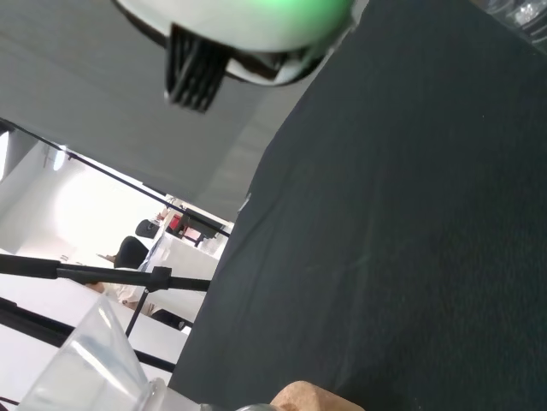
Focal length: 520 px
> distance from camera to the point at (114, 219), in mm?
~6072 mm.
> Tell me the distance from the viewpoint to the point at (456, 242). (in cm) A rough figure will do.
~23 cm.
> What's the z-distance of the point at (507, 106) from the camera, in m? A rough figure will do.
~0.25 m.
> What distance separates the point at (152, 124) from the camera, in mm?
~1425 mm.
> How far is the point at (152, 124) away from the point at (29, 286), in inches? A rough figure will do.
~32 in.
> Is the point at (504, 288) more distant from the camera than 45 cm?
No.
